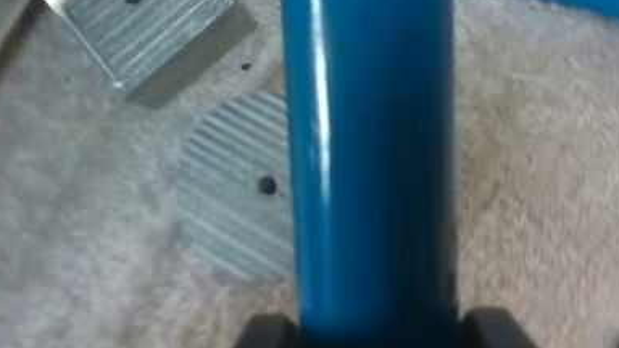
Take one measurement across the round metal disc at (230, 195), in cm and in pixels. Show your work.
Real size ≈ 4.4 cm
Opposite edges: (226, 100), (234, 274)
Size in pixels = √((234 - 226)² + (274 - 100)²) = 174 px
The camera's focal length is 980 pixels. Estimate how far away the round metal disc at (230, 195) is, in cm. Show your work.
Distance from the camera = focal length · real size / size in pixels = 980 · 4.4 / 174 = 24.8 cm
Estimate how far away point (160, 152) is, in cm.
28.5
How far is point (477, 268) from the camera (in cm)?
26.6
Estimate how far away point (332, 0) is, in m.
0.081
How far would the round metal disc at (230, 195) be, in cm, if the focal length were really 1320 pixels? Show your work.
Distance from the camera = focal length · real size / size in pixels = 1320 · 4.4 / 174 = 33.4 cm
